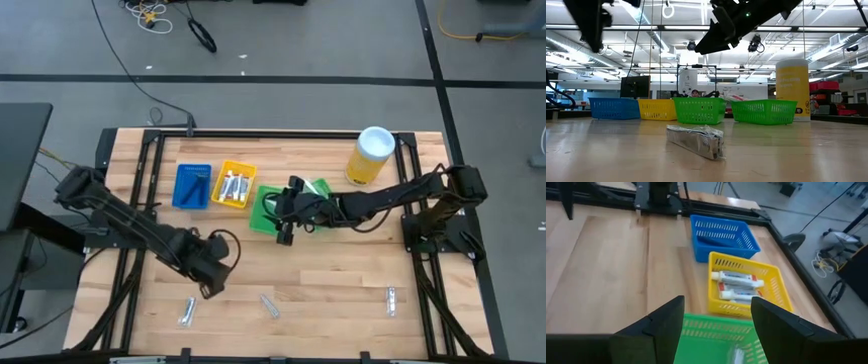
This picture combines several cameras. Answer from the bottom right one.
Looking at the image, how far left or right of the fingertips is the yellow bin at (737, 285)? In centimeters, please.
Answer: Right: 5.4 centimeters
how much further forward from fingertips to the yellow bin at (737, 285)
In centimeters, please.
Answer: 21.3 centimeters
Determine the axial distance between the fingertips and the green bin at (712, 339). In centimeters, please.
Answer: 11.7 centimeters
